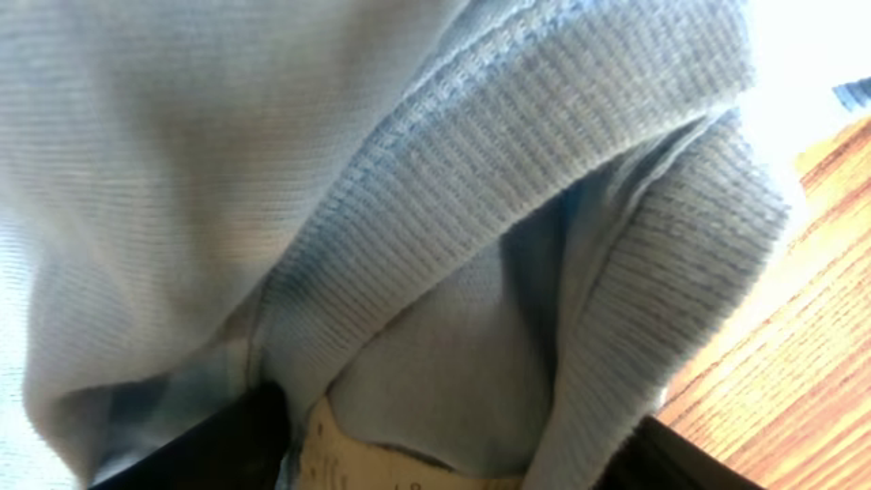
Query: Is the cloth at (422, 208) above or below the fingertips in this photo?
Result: above
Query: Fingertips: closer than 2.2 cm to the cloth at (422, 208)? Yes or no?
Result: no
